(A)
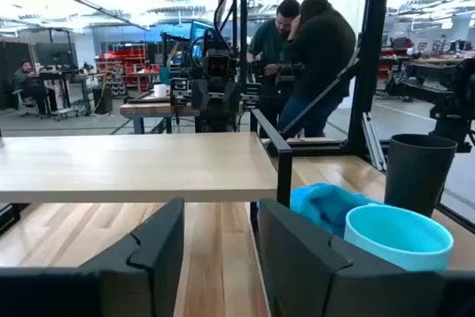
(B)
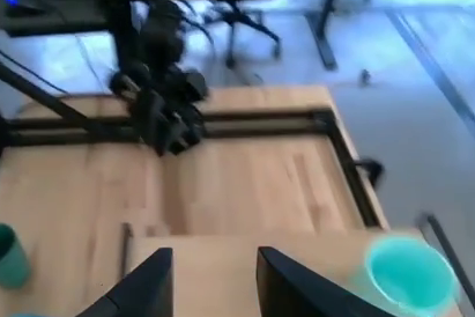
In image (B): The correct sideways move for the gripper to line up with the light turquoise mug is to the right.
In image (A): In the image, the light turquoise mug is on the right.
